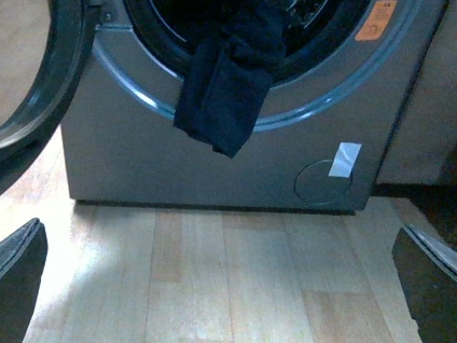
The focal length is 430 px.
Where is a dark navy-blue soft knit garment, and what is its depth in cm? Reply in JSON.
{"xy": [229, 92], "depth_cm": 72.7}
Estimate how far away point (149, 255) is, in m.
0.83
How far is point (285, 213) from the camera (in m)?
0.95
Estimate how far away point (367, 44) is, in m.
0.71
